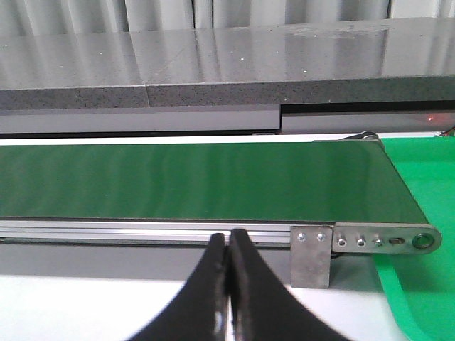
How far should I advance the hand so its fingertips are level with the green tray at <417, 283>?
155 millimetres

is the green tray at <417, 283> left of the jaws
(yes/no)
No

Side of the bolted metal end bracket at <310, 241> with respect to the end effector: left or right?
Right

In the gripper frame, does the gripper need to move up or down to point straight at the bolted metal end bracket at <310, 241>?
Down

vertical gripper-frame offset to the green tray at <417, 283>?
Down 137 millimetres

